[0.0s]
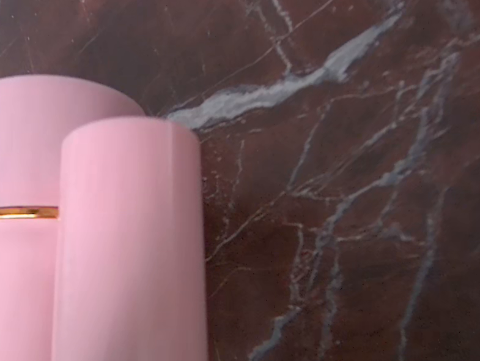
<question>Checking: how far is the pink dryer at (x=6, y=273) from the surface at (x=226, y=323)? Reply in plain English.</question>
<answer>The straight-line distance between the pink dryer at (x=6, y=273) and the surface at (x=226, y=323) is 8.0 cm.</answer>
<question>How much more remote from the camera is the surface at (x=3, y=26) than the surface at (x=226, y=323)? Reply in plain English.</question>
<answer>Relative to the camera, the surface at (x=3, y=26) is deeper than the surface at (x=226, y=323) by 6.9 cm.</answer>
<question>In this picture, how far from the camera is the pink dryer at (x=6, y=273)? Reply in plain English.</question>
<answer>As far as I can tell, the pink dryer at (x=6, y=273) is 8.9 cm from the camera.</answer>
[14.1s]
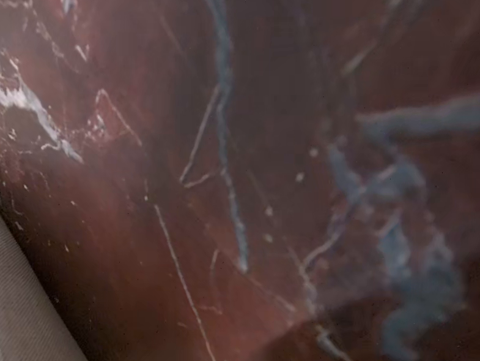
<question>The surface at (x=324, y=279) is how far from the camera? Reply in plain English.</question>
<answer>The camera's distance to the surface at (x=324, y=279) comes out to 8.0 cm.</answer>
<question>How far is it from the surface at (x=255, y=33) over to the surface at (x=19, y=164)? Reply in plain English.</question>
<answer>The distance from the surface at (x=255, y=33) to the surface at (x=19, y=164) is 12.9 cm.</answer>
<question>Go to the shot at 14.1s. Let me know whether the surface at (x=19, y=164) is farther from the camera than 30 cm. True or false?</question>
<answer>false</answer>
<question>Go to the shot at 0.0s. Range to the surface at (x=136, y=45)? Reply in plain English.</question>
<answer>As far as I can tell, the surface at (x=136, y=45) is 17.6 cm from the camera.</answer>
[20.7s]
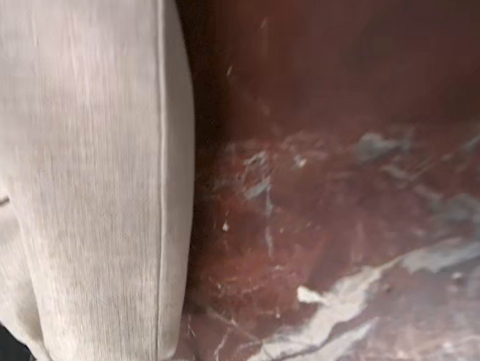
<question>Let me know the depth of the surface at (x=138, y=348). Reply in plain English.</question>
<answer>The estimated depth of the surface at (x=138, y=348) from the camera is 14.6 cm.</answer>
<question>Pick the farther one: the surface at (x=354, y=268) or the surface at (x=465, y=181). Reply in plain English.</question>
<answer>Between the surface at (x=354, y=268) and the surface at (x=465, y=181), the object deeper in the scene is the surface at (x=354, y=268).</answer>
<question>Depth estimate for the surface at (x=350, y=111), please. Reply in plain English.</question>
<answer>From the viewpoint of this photo, the surface at (x=350, y=111) is 13.2 cm away.</answer>
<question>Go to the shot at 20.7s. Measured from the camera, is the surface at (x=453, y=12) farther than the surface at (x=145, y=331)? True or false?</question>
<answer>false</answer>
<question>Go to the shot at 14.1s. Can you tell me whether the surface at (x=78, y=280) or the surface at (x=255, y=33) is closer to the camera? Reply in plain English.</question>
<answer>For the surface at (x=78, y=280) versus the surface at (x=255, y=33), closer to the camera is the surface at (x=255, y=33).</answer>
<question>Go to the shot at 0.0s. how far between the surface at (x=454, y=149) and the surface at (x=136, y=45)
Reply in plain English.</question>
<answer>The surface at (x=454, y=149) and the surface at (x=136, y=45) sit about 11.8 cm from each other.</answer>
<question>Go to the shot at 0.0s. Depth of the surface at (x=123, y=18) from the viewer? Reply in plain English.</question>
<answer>From the lens, the surface at (x=123, y=18) is about 18.0 cm away.</answer>
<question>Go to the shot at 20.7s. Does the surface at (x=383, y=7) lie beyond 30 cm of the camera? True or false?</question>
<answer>false</answer>
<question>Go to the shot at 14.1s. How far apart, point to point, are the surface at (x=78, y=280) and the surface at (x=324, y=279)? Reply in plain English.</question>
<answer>The vector from the surface at (x=78, y=280) to the surface at (x=324, y=279) has a length of 11.6 cm.</answer>
